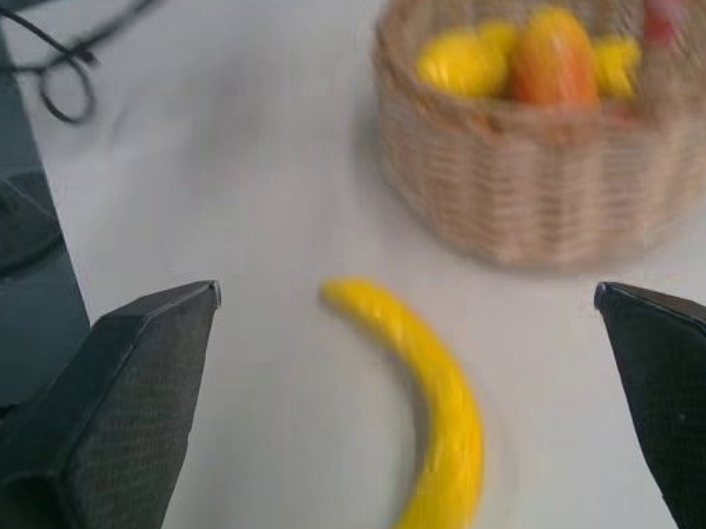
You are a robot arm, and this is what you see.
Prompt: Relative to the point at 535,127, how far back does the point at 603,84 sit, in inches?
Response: 3.1 inches.

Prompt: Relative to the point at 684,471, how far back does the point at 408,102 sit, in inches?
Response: 6.9 inches.

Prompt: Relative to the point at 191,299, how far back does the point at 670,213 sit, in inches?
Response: 6.9 inches.

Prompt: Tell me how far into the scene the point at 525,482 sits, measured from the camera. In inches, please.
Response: 9.0 inches.

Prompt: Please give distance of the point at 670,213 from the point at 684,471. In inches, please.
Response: 9.1 inches.

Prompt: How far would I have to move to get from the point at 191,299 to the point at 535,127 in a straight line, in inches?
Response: 6.9 inches.

